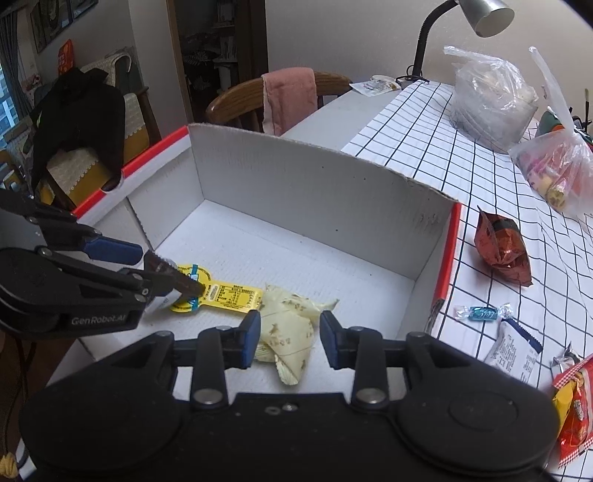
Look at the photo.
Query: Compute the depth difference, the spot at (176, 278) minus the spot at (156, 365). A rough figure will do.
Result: 5 inches
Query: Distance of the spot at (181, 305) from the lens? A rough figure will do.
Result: 9 inches
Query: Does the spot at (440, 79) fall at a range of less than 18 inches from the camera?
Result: No
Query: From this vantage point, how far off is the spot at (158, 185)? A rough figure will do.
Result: 10 inches
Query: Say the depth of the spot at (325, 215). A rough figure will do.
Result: 10 inches
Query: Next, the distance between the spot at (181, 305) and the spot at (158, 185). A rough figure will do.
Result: 5 inches
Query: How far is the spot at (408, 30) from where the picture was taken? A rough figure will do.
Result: 25 inches
